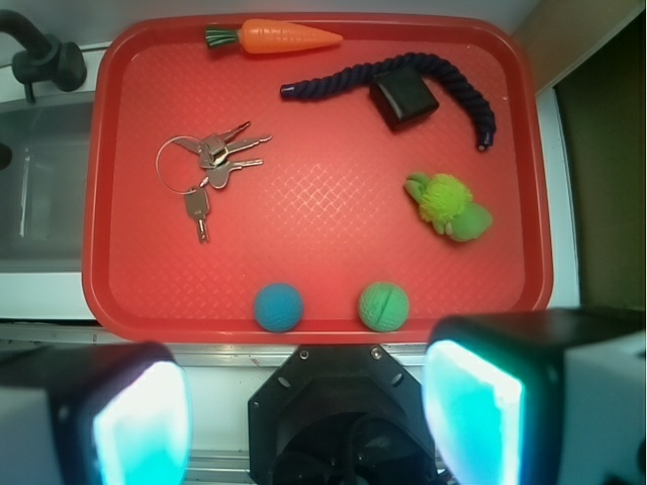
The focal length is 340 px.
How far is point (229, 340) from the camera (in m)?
0.279
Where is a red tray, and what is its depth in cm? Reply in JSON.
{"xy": [112, 293], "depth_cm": 29.2}
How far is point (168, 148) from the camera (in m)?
0.303
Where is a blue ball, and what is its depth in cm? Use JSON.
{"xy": [278, 307], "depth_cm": 26.2}
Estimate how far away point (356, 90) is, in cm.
30.9
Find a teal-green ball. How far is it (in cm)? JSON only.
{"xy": [384, 307], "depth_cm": 25.6}
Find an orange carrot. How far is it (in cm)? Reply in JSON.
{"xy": [278, 37], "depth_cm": 29.4}
